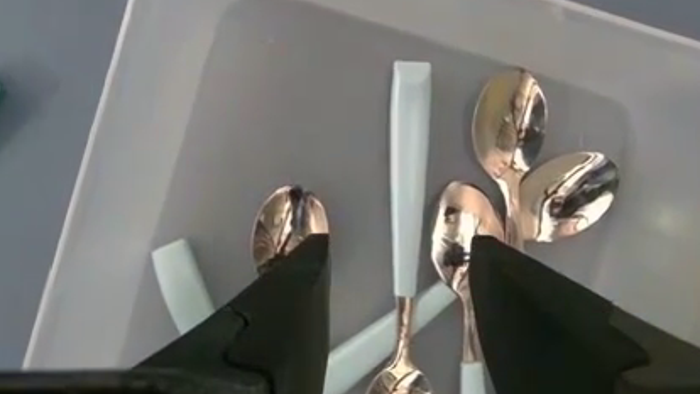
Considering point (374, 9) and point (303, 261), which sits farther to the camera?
point (374, 9)

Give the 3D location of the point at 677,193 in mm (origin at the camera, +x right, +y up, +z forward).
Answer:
(131, 1, 217)

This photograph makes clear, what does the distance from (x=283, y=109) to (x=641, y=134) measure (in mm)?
142

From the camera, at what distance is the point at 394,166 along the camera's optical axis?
8.42 inches

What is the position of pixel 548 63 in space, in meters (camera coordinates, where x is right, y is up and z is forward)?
(0.075, 0.051, 0.204)

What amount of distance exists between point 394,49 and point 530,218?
8.3 cm

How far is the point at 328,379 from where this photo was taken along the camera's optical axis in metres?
0.22

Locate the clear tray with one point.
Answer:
(146, 73)

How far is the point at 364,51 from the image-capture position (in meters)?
0.21

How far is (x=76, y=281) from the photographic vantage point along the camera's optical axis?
0.726ft

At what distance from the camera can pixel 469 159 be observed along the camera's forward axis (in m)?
0.22

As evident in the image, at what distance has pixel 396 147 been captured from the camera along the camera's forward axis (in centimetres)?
21.3

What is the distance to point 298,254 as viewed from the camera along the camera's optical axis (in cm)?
9.4

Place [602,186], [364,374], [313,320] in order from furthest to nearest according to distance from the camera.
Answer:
[364,374]
[602,186]
[313,320]

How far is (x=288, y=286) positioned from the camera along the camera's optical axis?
0.08 metres

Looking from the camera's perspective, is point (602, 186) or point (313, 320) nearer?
point (313, 320)

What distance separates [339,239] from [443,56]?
0.08 meters

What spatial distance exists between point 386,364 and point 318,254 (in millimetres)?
139
